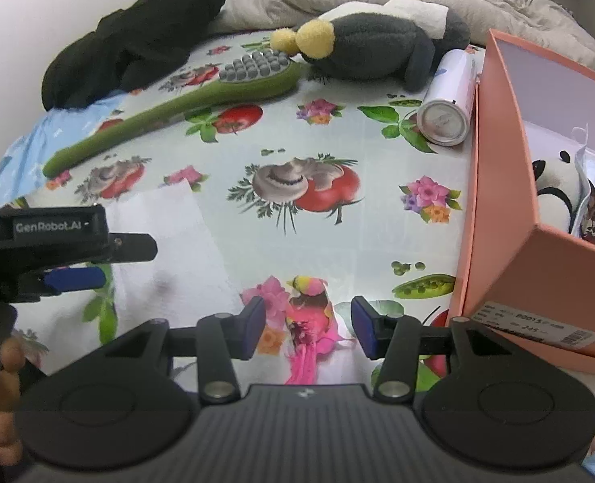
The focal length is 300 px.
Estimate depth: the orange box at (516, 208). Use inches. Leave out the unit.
4
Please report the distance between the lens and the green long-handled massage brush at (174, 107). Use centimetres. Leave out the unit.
37
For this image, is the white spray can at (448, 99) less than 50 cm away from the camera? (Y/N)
Y
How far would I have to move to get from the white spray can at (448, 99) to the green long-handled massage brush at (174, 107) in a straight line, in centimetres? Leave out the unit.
36
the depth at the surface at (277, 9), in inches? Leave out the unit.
21
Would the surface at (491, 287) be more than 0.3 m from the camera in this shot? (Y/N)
N
